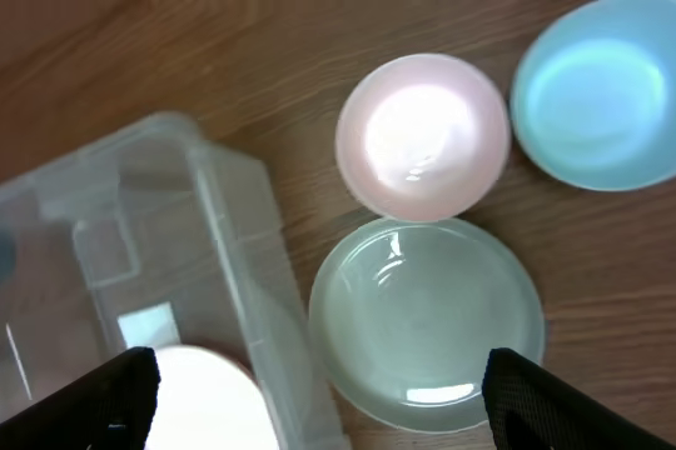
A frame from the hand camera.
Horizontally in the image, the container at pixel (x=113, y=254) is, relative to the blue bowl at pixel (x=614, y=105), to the left.
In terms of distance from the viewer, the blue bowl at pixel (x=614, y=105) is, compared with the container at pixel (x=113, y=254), closer.
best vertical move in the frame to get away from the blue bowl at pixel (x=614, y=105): down
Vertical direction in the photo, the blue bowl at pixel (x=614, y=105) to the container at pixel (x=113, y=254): down.
